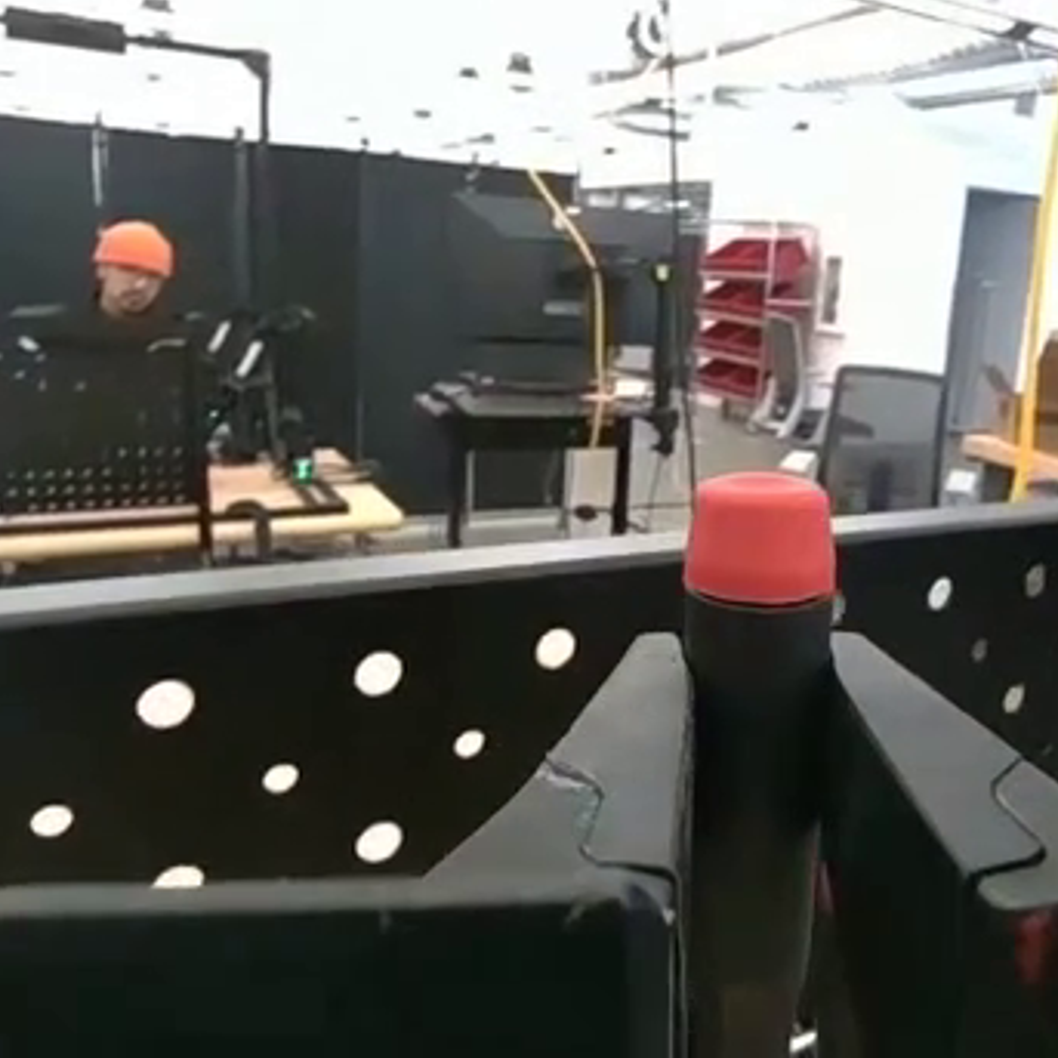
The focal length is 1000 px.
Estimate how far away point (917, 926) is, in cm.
7.2
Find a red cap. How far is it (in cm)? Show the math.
Pixel: (763, 519)
Endpoints: (689, 539), (831, 539)
Size in the image = 831 - 689 = 142 px
Real size ≈ 1.4 cm
Distance = focal length × real size / size in the image = 1000 × 1.4 / 142 = 9.9 cm
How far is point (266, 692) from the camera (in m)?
0.125
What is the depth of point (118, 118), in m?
3.269
